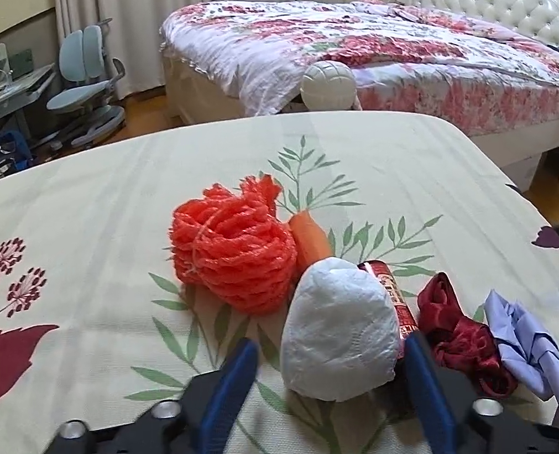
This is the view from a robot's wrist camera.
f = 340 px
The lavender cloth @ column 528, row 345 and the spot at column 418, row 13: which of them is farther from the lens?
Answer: spot at column 418, row 13
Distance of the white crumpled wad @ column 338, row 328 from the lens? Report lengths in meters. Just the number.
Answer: 0.098
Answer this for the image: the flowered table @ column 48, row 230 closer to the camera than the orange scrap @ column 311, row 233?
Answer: no
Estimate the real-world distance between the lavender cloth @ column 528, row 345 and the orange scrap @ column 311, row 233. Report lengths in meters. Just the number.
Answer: 0.110
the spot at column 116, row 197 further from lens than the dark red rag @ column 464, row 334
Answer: yes
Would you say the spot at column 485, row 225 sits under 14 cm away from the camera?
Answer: no
